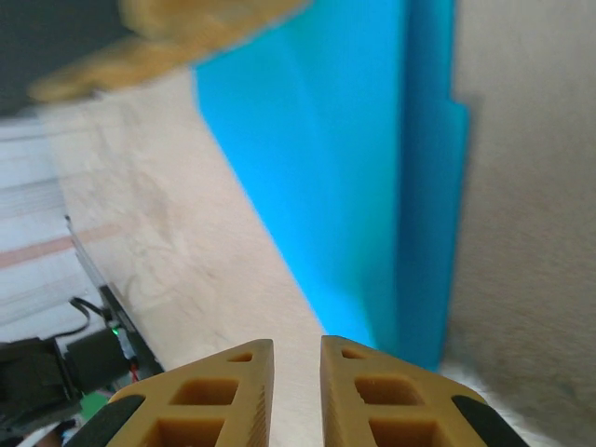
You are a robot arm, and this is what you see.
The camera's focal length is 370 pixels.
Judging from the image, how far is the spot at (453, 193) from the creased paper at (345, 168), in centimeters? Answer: 3.1
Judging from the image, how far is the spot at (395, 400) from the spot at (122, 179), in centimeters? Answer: 26.2
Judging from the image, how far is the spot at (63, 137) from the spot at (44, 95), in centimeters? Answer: 43.0
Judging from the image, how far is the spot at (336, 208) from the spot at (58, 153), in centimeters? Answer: 51.5
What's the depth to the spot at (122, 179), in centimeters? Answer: 27.6
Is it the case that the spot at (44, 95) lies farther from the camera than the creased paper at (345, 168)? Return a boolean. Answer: false
